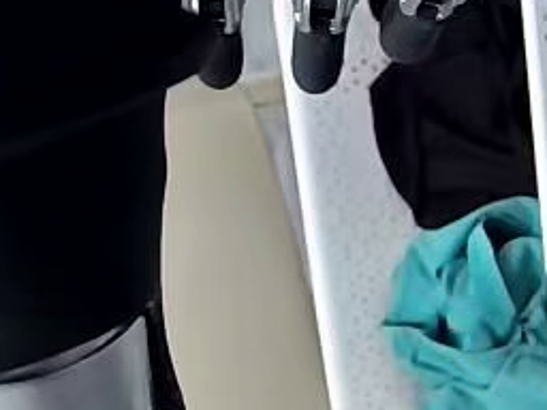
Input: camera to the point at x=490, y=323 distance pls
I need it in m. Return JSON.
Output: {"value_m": 0.370}
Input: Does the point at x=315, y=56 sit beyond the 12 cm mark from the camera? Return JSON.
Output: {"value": true}
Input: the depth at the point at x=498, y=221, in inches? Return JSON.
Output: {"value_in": 15.8}
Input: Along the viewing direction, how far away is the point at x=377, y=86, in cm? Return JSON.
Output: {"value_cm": 45.9}
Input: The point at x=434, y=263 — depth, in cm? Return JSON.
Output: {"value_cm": 42.7}
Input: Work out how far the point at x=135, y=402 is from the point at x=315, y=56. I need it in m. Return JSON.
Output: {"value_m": 0.134}
